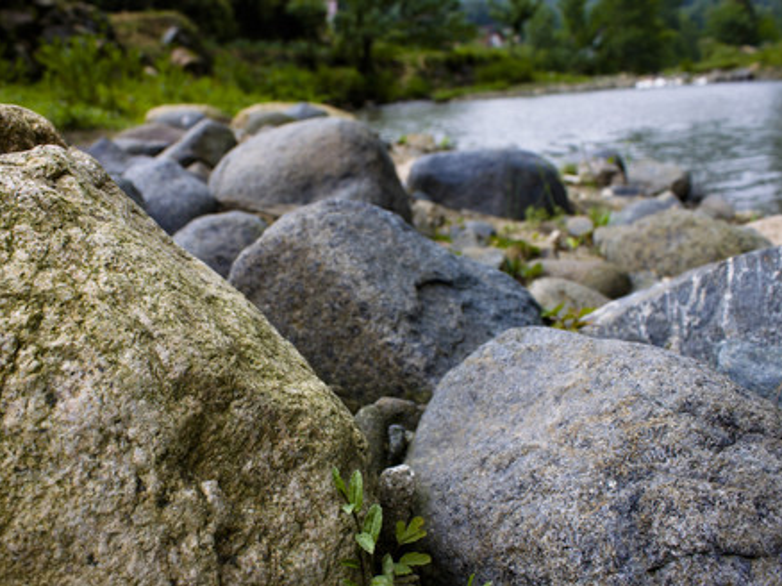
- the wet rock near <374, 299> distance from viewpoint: 1.3m
